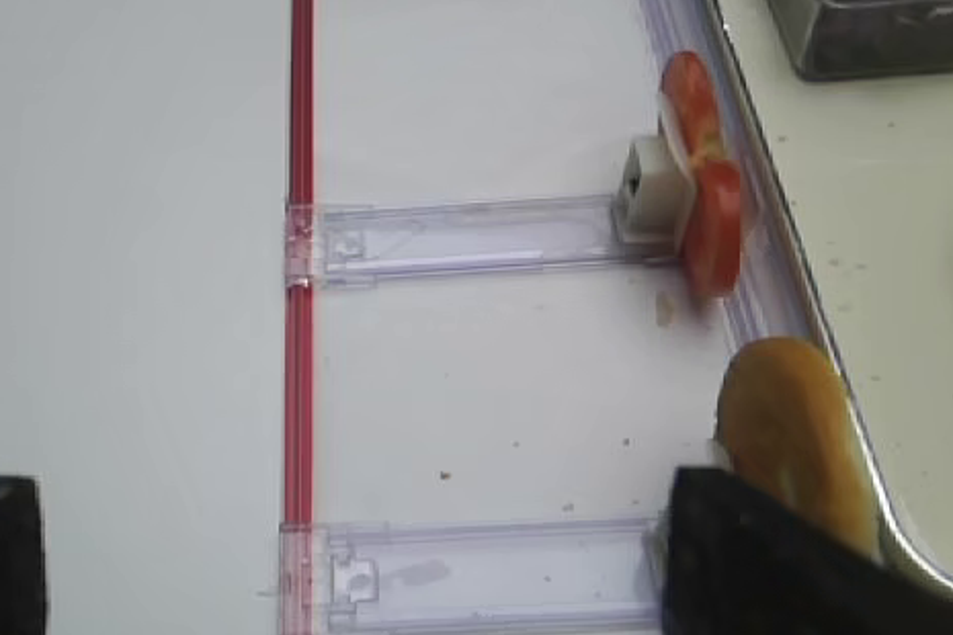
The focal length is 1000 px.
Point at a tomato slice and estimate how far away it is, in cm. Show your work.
Location: (712, 234)
Endpoints: (711, 160), (711, 295)
Size in pixels = 295 - 160 = 135 px
Physical size ≈ 4.6 cm
Distance from the camera = focal length × physical size / size in pixels = 1000 × 4.6 / 135 = 34.1 cm
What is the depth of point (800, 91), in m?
0.433
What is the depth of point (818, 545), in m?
0.096
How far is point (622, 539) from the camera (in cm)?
33.3
